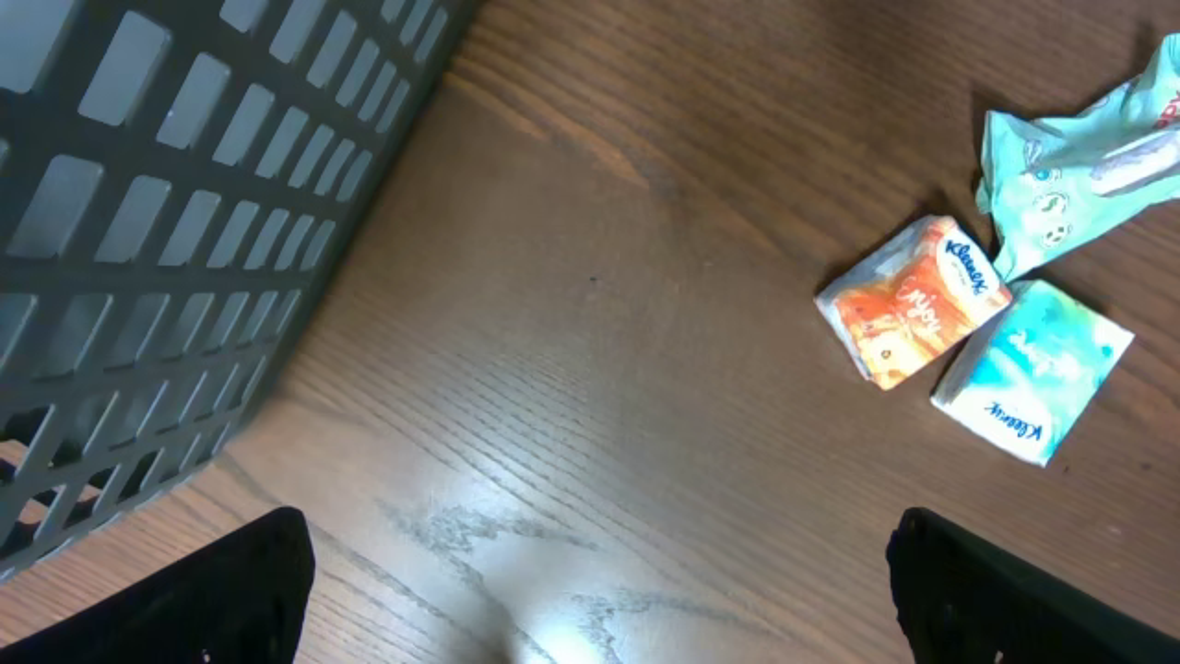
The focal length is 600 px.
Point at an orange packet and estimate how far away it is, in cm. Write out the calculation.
Location: (919, 294)
Endpoints: (847, 346), (980, 250)
Size in the image = √((980 − 847)² + (346 − 250)²) = 164 px
Actual size ≈ 7.4 cm
Depth = focal length × actual size / size in the image = 600 × 7.4 / 164 = 27.1 cm
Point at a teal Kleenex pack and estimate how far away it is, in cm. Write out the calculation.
Location: (1035, 362)
Endpoints: (983, 436), (1075, 303)
Size in the image = √((1075 − 983)² + (436 − 303)²) = 162 px
Actual size ≈ 7.4 cm
Depth = focal length × actual size / size in the image = 600 × 7.4 / 162 = 27.4 cm
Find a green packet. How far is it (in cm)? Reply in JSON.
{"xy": [1079, 168], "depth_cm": 26.2}
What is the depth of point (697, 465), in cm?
31.4
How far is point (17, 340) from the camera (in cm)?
14.4
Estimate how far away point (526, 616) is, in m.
0.32
